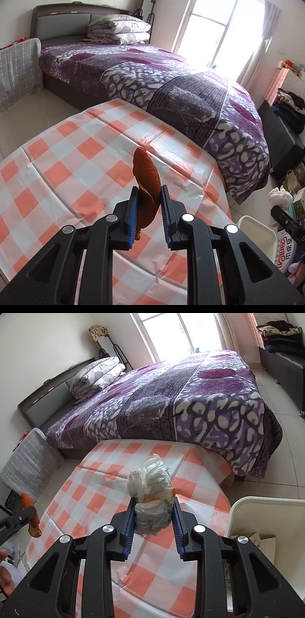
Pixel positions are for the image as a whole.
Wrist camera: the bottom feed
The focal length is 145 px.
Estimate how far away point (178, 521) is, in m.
0.086
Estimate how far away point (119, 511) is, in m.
0.349
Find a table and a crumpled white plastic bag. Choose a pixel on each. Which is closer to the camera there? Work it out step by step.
Table: pixel (98, 482), depth ≈ 44.7 cm
Crumpled white plastic bag: pixel (153, 487), depth ≈ 11.1 cm
Compare the depths: 11.1 < 44.7
Closer to the camera: crumpled white plastic bag
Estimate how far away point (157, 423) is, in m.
0.481
